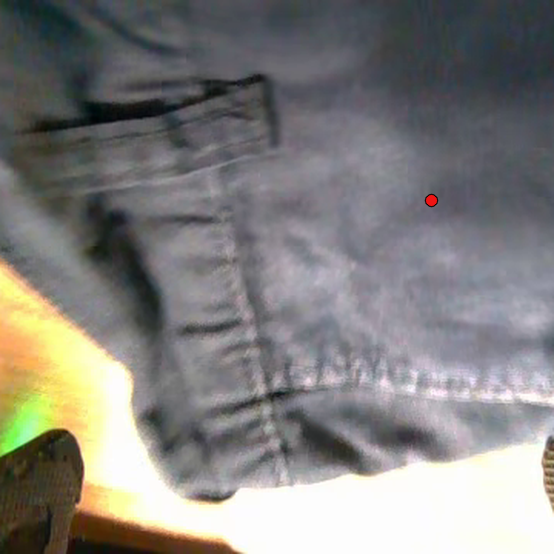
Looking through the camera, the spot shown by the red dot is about 9.4 centimetres away.
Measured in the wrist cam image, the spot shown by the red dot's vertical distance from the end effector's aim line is 4.4 centimetres up.
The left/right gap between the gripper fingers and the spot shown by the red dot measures 2.3 centimetres right.
